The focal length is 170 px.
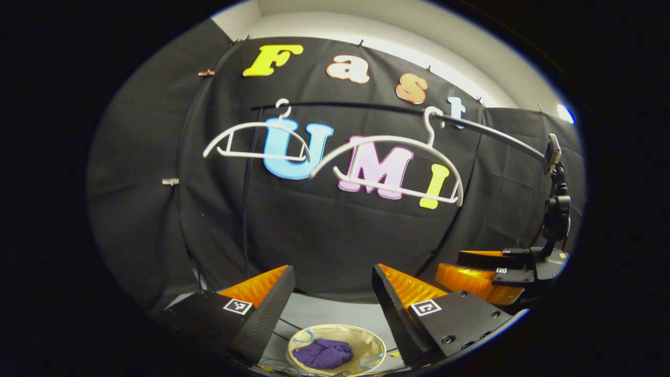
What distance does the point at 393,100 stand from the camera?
0.74 metres

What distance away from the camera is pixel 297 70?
0.65 meters

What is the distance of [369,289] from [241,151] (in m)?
1.26

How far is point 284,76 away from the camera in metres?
0.65

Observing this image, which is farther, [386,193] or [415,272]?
[415,272]

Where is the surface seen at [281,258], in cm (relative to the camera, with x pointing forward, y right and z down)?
(87.2, -31.1, 43.9)

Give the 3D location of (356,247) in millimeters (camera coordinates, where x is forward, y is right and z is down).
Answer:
(874, 116, 347)

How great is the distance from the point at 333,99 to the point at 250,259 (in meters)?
1.14

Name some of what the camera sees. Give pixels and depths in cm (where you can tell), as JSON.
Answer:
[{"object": "dark rail", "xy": [366, 104], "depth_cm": 30.7}, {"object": "round cream laundry hamper", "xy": [373, 345]}, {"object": "crumpled purple garment", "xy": [323, 353]}, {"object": "grey floor", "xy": [335, 314], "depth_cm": 88.3}]

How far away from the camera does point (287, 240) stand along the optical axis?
2.766 ft

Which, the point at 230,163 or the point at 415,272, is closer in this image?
the point at 230,163

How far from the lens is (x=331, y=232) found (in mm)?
845

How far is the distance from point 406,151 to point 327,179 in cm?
44.4

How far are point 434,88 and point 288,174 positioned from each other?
1.09 m

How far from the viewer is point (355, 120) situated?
756 millimetres

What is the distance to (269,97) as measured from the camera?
26.66 inches

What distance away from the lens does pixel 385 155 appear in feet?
2.62
